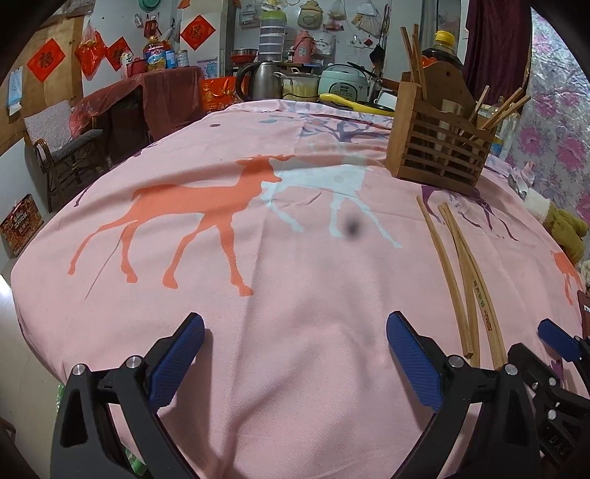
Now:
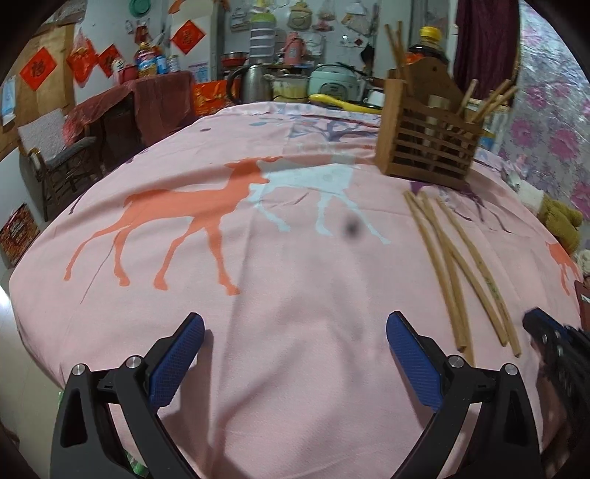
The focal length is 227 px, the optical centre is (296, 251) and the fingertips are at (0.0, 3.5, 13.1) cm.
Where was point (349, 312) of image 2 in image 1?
[362, 316]
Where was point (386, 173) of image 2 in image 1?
[397, 176]
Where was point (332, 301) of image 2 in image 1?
[345, 304]
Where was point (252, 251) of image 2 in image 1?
[265, 251]
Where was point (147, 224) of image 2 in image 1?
[156, 219]
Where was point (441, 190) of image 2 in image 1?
[451, 195]
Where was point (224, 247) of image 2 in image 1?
[236, 246]
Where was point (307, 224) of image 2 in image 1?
[319, 226]
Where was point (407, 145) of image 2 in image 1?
[419, 149]
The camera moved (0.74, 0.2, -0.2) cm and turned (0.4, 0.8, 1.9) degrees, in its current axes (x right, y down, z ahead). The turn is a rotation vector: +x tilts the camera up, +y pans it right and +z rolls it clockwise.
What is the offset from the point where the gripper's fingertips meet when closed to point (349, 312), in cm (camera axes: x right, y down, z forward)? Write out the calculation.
Match in image 1: (362, 316)
Lens distortion: too large to triangulate
Depth by eye ≈ 13.2 cm
Right of the camera ≈ 3.3 cm
Down from the camera ≈ 3.7 cm
From the fingertips = (right, down, depth) - fingertips = (3.3, 3.7, 13.2) - (0.0, 3.5, 13.1) = (3.3, 0.2, 0.1) cm
Between the fingers? maybe
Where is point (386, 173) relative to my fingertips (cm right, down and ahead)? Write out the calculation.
Match in image 1: (397, 176)
Lens distortion: too large to triangulate
Depth by eye ≈ 27.7 cm
Right of the camera ≈ 12.2 cm
Down from the camera ≈ -10.5 cm
From the fingertips = (right, down, depth) - fingertips = (12.2, -10.5, 27.7) - (0.0, 3.5, 13.1) = (12.2, -14.0, 14.6) cm
Between the fingers? no
